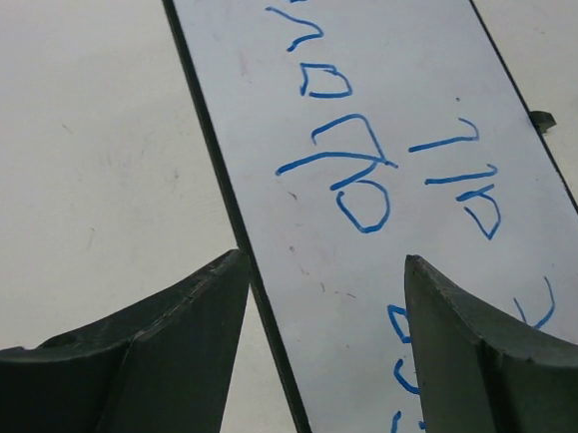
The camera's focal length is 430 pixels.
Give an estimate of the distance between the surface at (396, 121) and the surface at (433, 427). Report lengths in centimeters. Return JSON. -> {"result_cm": 23.7}
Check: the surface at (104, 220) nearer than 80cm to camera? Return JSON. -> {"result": true}
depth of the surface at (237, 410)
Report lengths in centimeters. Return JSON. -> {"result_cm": 38.9}
